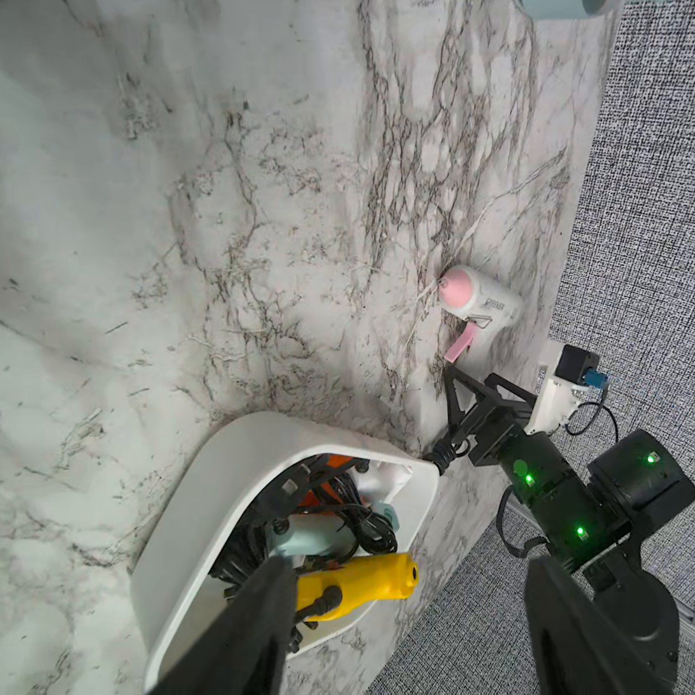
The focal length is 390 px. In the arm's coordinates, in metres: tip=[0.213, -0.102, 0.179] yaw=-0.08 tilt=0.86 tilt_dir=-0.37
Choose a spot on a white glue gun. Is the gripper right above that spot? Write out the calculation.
White glue gun: at (475, 297)
Going straight down, the gripper lands at: (137, 309)
Error right in the picture ≈ 0.230 m
Error up in the picture ≈ -0.082 m (measured in the arm's xy plane; from this camera angle, the point appears above the landing spot)
Picture right, in the arm's axes = (cos(yaw), sin(yaw)) = (cos(-0.08), sin(-0.08)) = (0.997, -0.080)
Picture up, in the arm's axes = (-sin(yaw), cos(yaw)) = (0.080, 0.997)
Move = error right × picture right + error up × picture up = 0.230 × (0.997, -0.080) + (-0.082) × (0.080, 0.997) = (0.223, -0.100) m
New position = tip + move = (0.213, -0.102) + (0.223, -0.100) = (0.436, -0.202) m
Distance to move = √(0.223² + (-0.100)²) = 0.244 m
Lined up (within 0.02 m)? 0.244 ≥ 0.02, so no
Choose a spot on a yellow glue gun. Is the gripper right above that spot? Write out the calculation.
Yellow glue gun: at (375, 577)
Going straight down, the gripper lands at: (137, 309)
Error right in the picture ≈ 0.040 m
Error up in the picture ≈ -0.175 m
Picture right, in the arm's axes = (cos(yaw), sin(yaw)) = (cos(-0.08), sin(-0.08)) = (0.997, -0.080)
Picture up, in the arm's axes = (-sin(yaw), cos(yaw)) = (0.080, 0.997)
Move = error right × picture right + error up × picture up = 0.040 × (0.997, -0.080) + (-0.175) × (0.080, 0.997) = (0.026, -0.178) m
New position = tip + move = (0.213, -0.102) + (0.026, -0.178) = (0.239, -0.280) m
Distance to move = √(0.026² + (-0.178)²) = 0.180 m
Lined up (within 0.02 m)? 0.180 ≥ 0.02, so no
